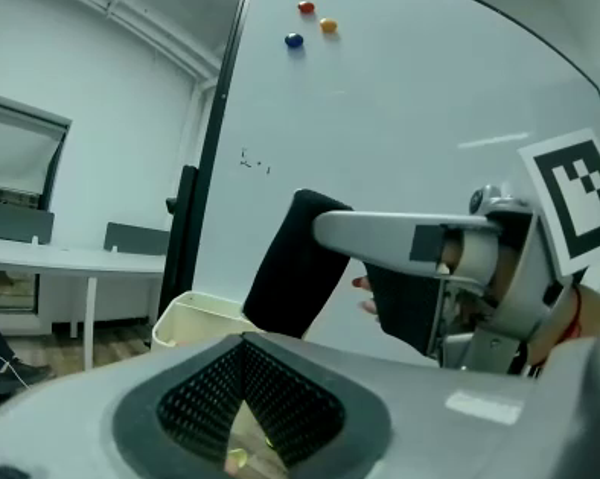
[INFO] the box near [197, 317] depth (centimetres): 22.9
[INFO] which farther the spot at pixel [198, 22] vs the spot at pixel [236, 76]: spot at pixel [198, 22]
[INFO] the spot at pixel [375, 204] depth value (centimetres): 30.1
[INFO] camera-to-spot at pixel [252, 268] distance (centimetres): 28.6
